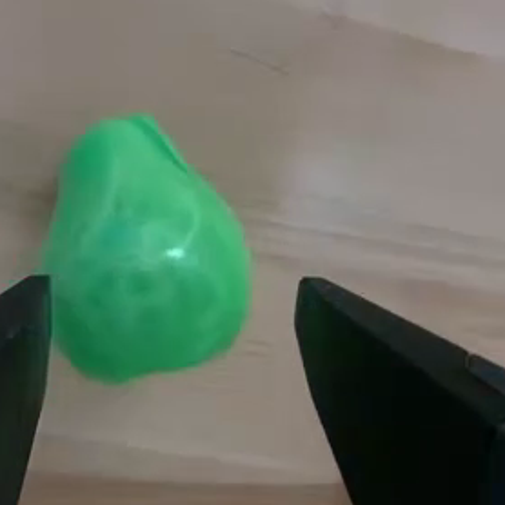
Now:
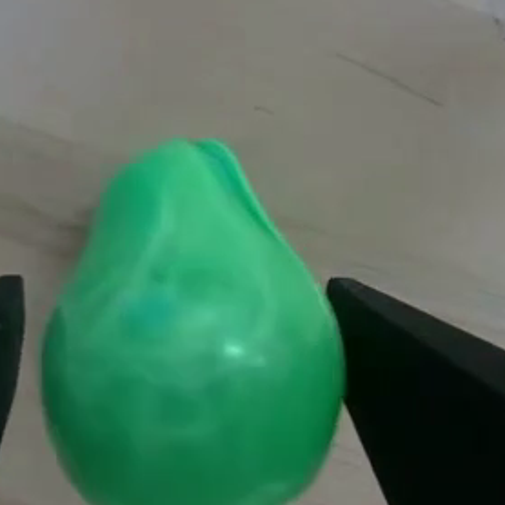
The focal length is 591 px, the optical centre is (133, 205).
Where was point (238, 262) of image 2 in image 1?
[156, 190]
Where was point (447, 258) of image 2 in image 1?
[313, 188]
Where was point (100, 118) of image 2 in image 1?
[48, 108]
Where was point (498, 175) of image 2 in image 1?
[339, 123]
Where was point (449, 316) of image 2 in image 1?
[320, 231]
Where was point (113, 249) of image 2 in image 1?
[70, 193]
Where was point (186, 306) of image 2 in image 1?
[124, 220]
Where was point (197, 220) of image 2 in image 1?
[126, 166]
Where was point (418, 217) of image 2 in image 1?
[288, 159]
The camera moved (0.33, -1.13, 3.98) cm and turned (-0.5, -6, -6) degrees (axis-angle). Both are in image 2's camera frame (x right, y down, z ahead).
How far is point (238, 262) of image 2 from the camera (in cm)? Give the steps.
Match in image 1: (156, 190)
Lens distortion: small
Corrected for the turn = (156, 190) rotated by (0.5, 6, 6) degrees = (220, 190)
Disparity in y = 190 - 262 = -72 px
Pixels from centre = 190 - 205 = -15 px
Depth = (focal length × move down - pixels from centre × move ahead) / disparity = (591 × (-1.13) - (-15) × 3.98) / (-72) = (-667.83 - (-59.7)) / (-72) = -608.13 / (-72) = 8.4 cm
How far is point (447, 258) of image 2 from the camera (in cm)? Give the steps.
Match in image 1: (313, 188)
Lens distortion: small
Corrected for the turn = (313, 188) rotated by (0.5, 6, 6) degrees = (384, 205)
Disparity in x = 384 - 447 = -63 px
Pixels from centre = 384 - 133 = 251 px
Depth = (focal length × move right - pixels from centre × move ahead) / disparity = (591 × 0.33 - 251 × 3.98) / (-63) = (195.03 - 998.98) / (-63) = -803.95 / (-63) = 12.8 cm
